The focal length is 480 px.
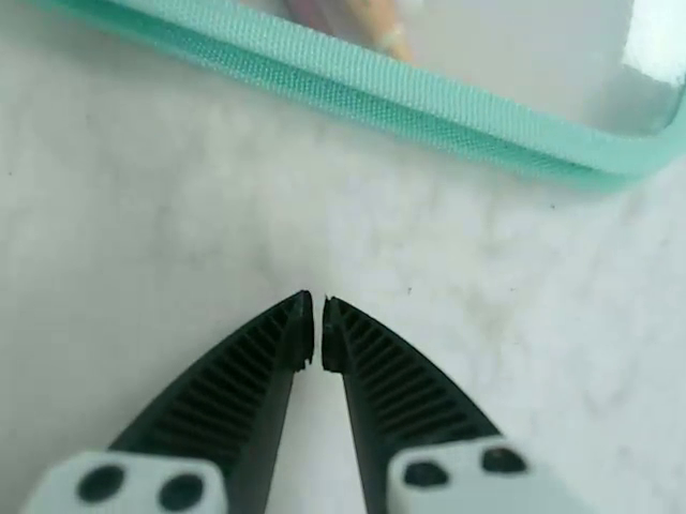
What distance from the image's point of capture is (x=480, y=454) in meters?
0.078

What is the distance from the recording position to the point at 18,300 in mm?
158

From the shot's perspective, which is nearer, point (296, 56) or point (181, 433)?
point (181, 433)

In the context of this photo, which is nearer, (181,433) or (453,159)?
(181,433)

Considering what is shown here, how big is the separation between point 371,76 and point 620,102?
0.326 feet

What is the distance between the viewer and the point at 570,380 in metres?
0.175

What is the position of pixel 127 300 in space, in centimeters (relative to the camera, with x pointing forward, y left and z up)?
(16.1, 7.5, -1.4)

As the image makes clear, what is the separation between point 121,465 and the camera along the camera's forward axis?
0.240 feet

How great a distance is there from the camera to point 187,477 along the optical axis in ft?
0.237

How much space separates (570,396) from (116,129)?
7.27 inches

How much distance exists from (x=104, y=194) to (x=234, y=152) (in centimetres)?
4.5

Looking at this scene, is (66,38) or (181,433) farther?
(66,38)

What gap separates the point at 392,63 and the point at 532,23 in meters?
0.067

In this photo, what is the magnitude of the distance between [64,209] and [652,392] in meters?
0.216

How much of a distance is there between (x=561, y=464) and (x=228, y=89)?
0.578 feet

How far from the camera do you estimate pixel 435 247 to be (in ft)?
0.566

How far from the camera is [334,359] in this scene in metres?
0.126

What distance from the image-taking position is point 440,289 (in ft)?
0.563

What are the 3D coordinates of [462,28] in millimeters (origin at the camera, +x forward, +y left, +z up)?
(181, -41, 85)

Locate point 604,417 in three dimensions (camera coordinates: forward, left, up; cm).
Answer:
(17.4, -9.0, -5.8)

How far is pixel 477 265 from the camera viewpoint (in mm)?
174
